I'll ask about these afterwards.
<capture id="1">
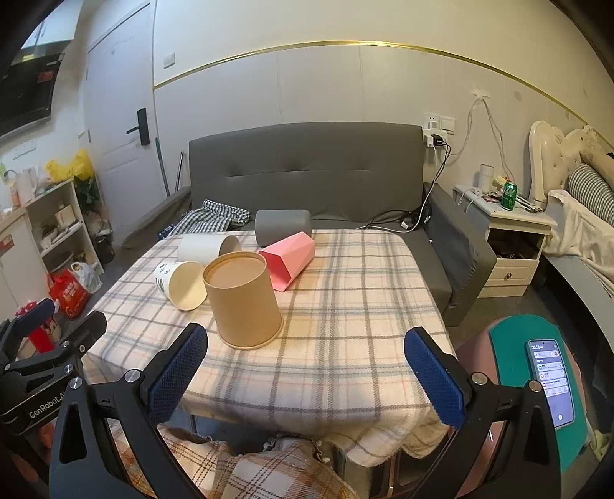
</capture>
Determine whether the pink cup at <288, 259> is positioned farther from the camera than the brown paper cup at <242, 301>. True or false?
true
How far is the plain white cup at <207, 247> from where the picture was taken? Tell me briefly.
Somewhere near 34.9 centimeters.
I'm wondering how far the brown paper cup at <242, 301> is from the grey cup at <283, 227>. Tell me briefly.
Roughly 22.4 centimeters in a straight line.
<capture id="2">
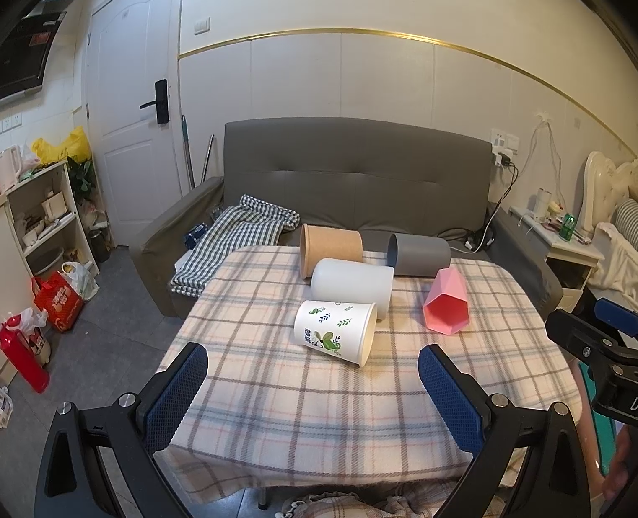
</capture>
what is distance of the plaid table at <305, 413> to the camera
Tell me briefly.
22.2 centimeters.
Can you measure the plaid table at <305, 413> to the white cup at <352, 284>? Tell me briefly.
approx 16.1 centimeters
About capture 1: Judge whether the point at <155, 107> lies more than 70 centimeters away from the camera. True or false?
true
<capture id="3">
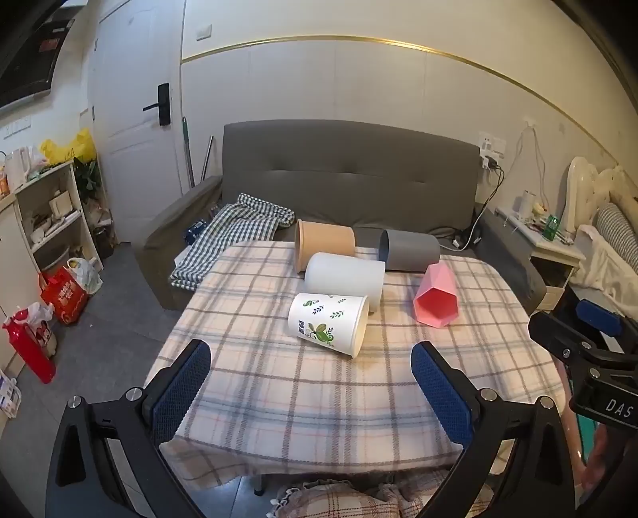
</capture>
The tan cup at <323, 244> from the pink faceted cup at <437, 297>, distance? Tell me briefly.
Close to 18.2 centimeters.
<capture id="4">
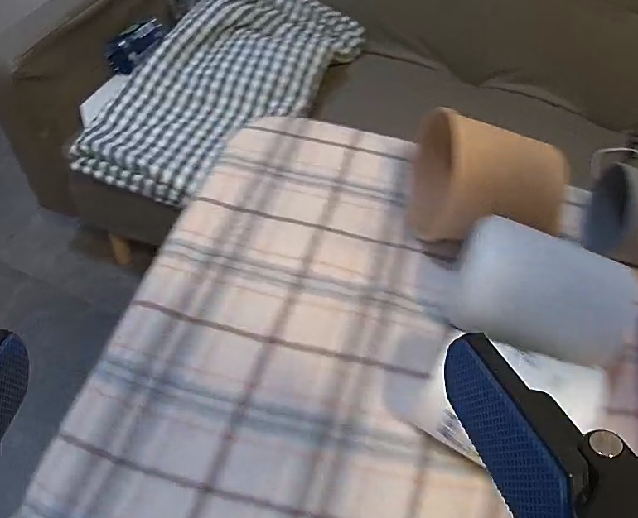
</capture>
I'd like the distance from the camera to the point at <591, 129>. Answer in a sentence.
The depth is 84.4 centimeters.
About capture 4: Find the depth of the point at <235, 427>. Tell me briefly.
Looks like 24.7 centimeters.
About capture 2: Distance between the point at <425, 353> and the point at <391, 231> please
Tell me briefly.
Best guess: 97.2 centimeters.
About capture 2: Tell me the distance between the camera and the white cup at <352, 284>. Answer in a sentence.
Its depth is about 31.3 centimeters.
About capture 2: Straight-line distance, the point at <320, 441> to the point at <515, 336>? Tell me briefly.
Around 32.4 centimeters, point to point.
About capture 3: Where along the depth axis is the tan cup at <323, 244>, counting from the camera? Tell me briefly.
Around 36.5 centimeters.
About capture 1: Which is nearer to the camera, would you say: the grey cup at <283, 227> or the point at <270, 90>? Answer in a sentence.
Pretty sure it's the grey cup at <283, 227>.
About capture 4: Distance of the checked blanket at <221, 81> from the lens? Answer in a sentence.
The checked blanket at <221, 81> sits about 71.6 centimeters away.
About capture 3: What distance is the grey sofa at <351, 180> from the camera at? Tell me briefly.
Maybe 94.4 centimeters.
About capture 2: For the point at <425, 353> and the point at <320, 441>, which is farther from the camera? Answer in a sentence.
The point at <320, 441> is further away.
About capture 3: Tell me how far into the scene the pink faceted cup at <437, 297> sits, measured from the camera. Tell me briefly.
30.5 centimeters from the camera.
